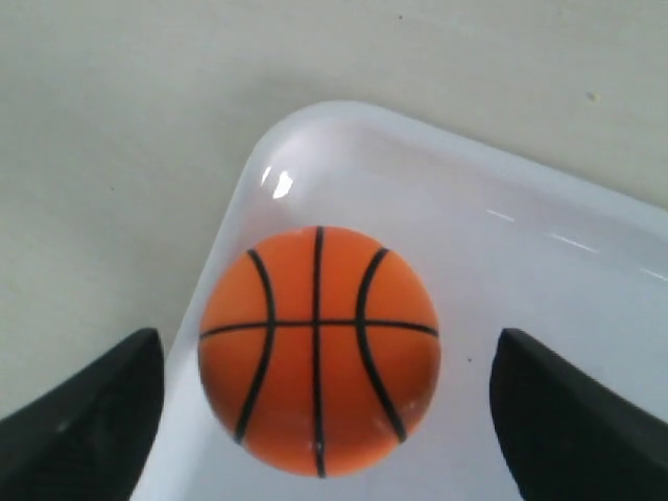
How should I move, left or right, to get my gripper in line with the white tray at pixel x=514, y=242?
Right.
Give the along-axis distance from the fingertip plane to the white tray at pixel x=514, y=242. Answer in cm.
3.4 centimetres.
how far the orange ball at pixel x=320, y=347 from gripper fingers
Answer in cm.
2.0 centimetres.
